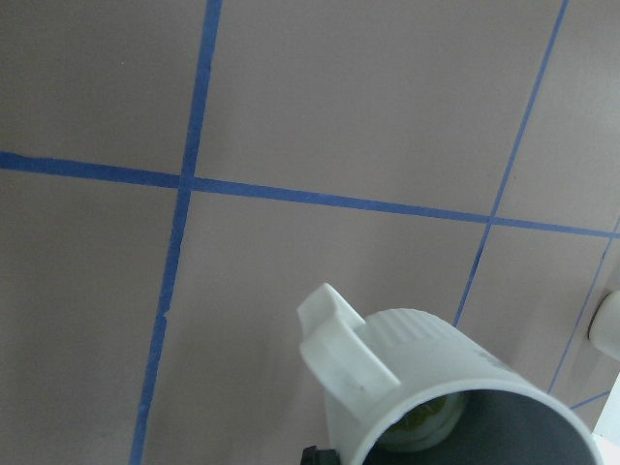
<question>The spot at (6, 27) vs the spot at (555, 107): is the first one nearer the camera?</question>
<answer>yes</answer>
<question>Depth comparison between the spot at (120, 288) and the spot at (304, 296): which is farther? Tell me briefly.</question>
<answer>The spot at (304, 296) is further.</answer>
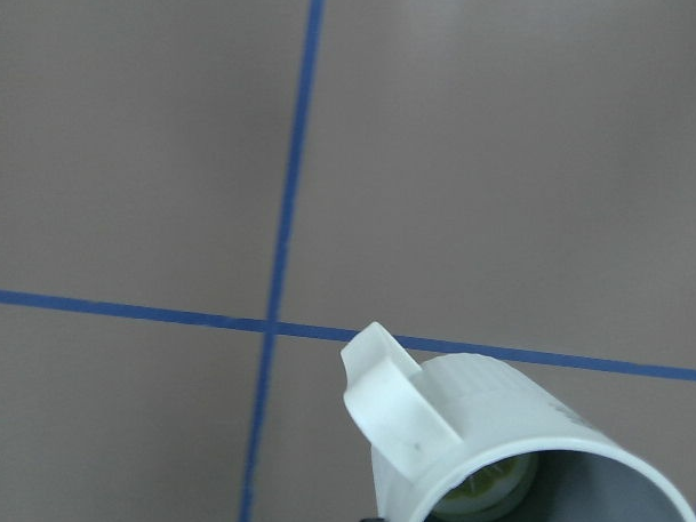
<question>The spot at (17, 46) vs the spot at (221, 516): is the first one nearer the camera?</question>
<answer>yes</answer>
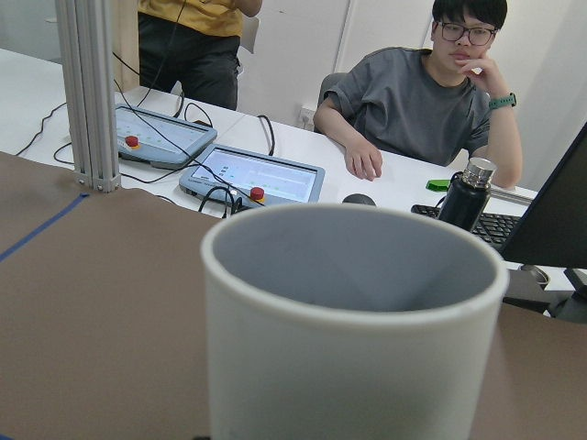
<question>The spot at (71, 137) vs the spot at (150, 182): is the first one nearer the camera?</question>
<answer>yes</answer>
